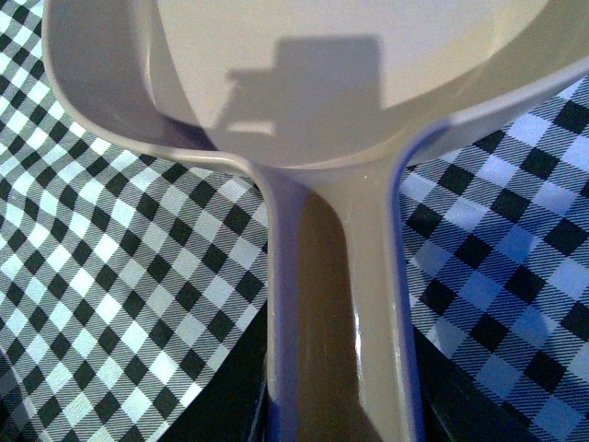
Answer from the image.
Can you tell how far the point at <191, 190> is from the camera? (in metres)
0.165 m

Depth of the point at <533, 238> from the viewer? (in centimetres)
12.7 cm

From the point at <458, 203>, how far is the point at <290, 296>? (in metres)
0.089 m

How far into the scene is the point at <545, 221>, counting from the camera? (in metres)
0.127 m

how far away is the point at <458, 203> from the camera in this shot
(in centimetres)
13.6 cm

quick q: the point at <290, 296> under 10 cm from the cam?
Yep

